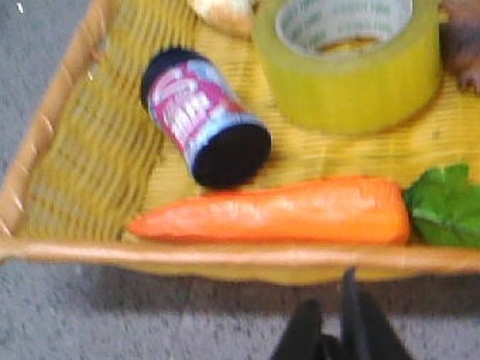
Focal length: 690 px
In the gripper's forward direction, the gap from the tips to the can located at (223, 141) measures 24.1 centimetres.
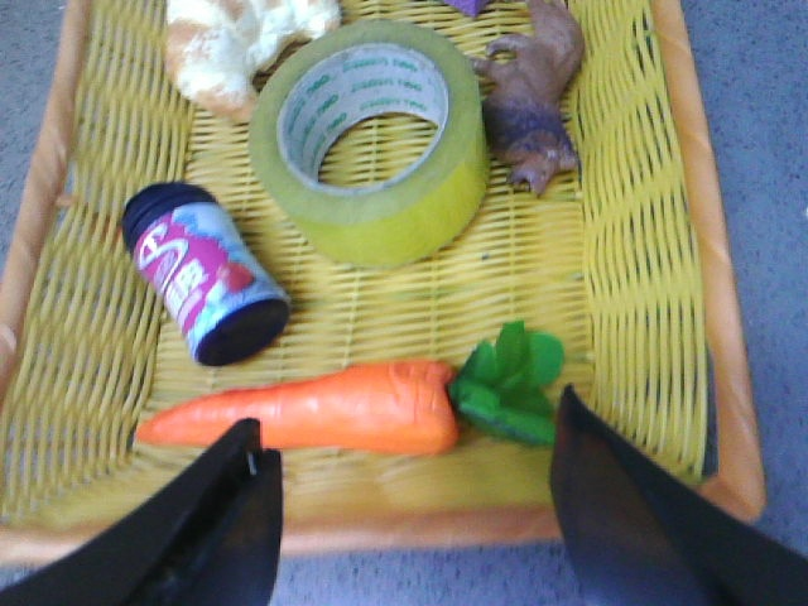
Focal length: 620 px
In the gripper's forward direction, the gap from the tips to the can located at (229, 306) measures 14.4 centimetres.
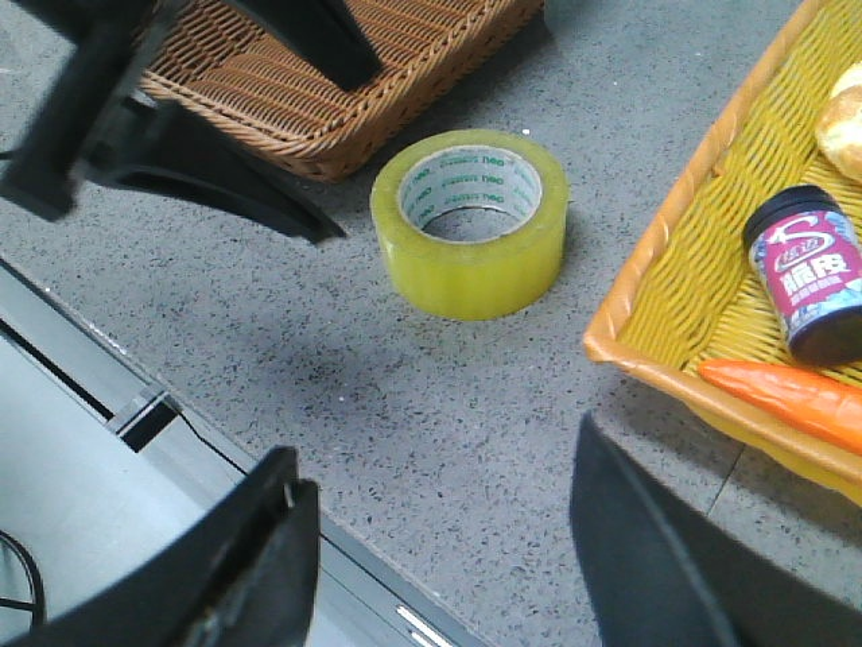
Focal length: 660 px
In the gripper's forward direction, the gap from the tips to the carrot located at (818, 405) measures 15.5 centimetres.
